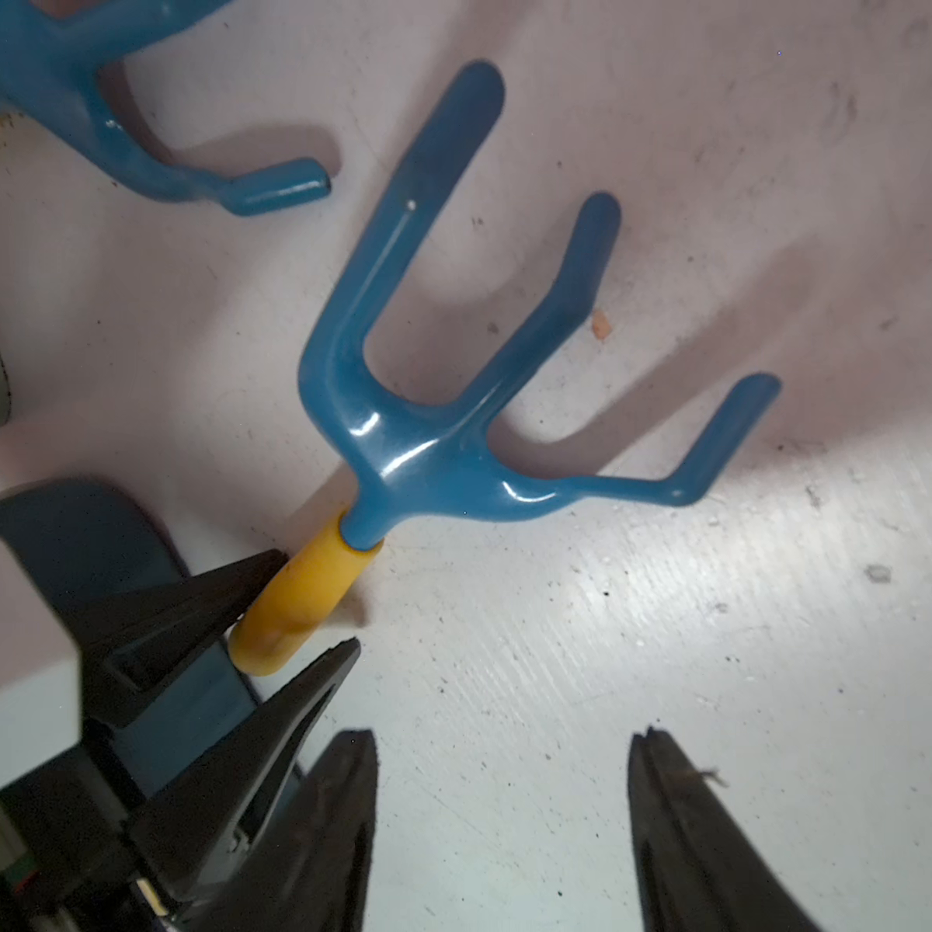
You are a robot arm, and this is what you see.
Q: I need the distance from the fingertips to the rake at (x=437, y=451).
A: 6.6 centimetres in a straight line.
